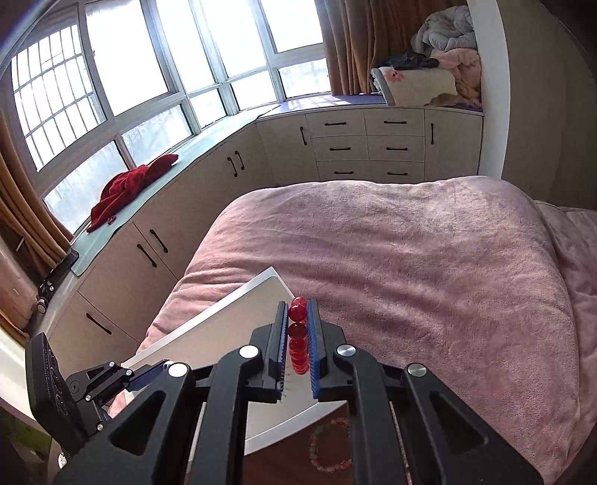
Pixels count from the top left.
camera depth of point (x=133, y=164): 1.165 m
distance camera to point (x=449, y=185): 0.427 m
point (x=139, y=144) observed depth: 1.220 m
